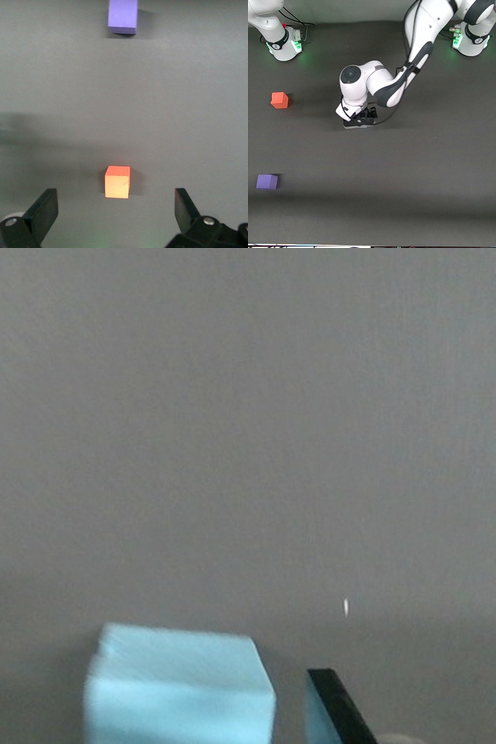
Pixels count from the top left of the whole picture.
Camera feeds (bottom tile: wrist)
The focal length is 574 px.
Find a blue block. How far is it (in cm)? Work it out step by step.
Position in the image: (176, 728)
Edges: (85, 731), (270, 739)
Apparent size = sqrt((270 - 85)**2 + (739 - 731)**2) = 185 px
Physical size ~ 5.4 cm
Distance = focal length * physical size / apparent size = 574 * 5.4 / 185 = 16.8 cm
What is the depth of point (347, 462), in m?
0.210
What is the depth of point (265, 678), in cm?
17.8
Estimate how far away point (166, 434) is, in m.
0.211
